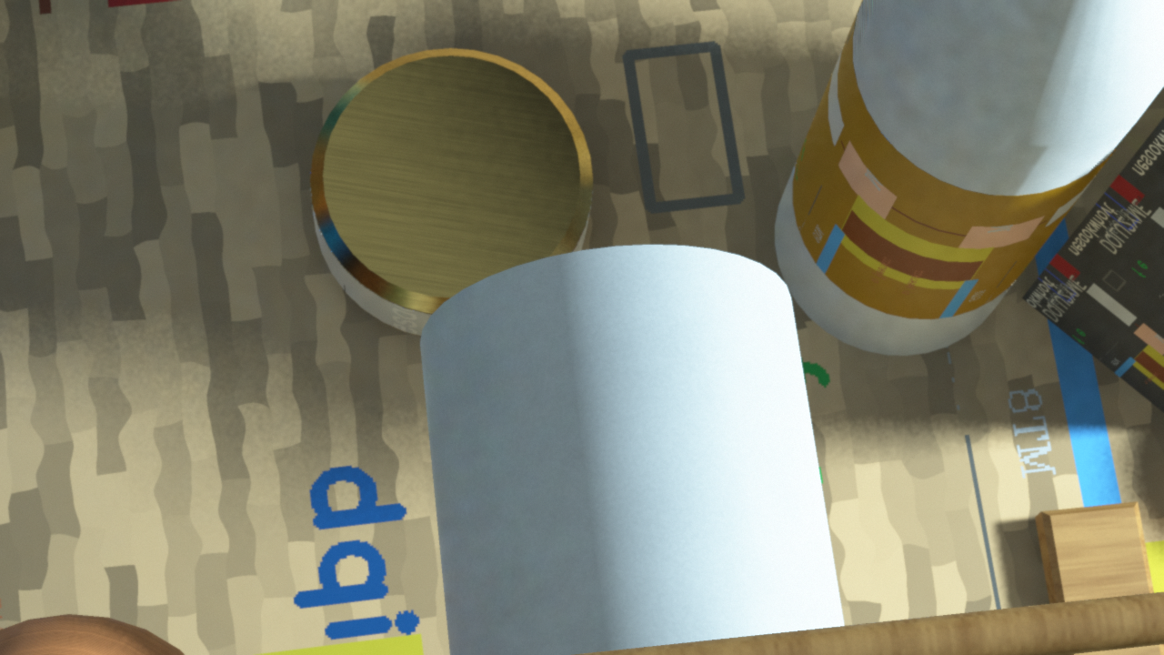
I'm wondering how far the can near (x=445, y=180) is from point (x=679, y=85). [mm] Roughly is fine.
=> approximately 94 millimetres
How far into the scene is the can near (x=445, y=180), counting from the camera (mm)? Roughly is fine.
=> approximately 738 millimetres
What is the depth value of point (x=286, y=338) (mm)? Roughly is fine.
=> approximately 758 millimetres
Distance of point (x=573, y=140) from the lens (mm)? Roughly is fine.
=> approximately 744 millimetres
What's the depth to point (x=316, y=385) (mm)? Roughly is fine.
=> approximately 754 millimetres
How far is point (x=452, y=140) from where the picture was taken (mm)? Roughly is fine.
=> approximately 742 millimetres
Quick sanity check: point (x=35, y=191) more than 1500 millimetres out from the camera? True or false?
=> false
